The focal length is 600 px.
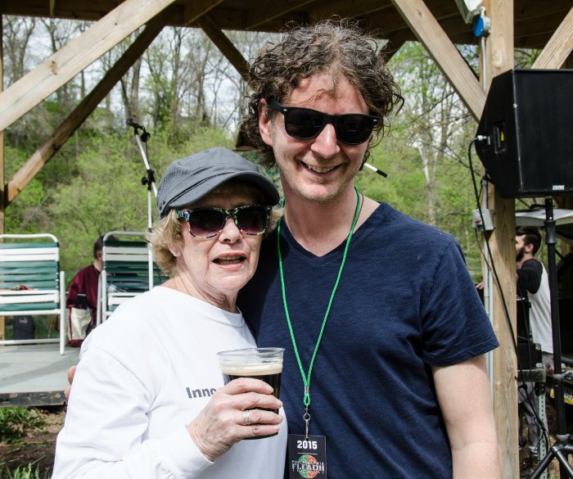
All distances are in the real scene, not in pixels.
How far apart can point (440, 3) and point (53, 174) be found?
17912 mm

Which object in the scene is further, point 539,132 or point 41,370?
point 41,370

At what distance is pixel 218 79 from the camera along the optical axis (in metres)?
24.2

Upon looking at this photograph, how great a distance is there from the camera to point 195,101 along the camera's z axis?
23781 mm

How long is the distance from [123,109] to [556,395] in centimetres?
2086

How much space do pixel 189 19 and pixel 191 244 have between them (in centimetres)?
589

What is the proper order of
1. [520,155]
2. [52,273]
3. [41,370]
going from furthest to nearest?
[52,273]
[41,370]
[520,155]

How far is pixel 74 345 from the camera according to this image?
7.63 m

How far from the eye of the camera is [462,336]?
1552mm

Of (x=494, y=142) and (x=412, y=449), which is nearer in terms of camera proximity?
(x=412, y=449)

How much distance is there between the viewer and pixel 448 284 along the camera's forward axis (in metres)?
1.57

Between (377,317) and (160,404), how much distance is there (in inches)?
23.5

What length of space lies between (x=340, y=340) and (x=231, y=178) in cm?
54

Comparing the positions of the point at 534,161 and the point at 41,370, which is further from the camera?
the point at 41,370

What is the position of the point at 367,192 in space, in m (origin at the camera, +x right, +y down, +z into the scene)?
(2.47, -1.43, 18.47)

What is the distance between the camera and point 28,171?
684 centimetres

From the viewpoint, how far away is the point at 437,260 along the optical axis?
159 cm

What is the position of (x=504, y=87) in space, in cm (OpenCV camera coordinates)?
(148, -103, 409)

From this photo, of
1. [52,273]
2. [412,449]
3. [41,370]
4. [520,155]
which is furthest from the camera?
[52,273]

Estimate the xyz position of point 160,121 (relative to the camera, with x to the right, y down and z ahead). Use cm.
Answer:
(-463, -434, 2219)

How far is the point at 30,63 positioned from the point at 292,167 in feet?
73.9

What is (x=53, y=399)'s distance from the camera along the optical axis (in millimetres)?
4574

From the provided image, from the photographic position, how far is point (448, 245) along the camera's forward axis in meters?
1.63
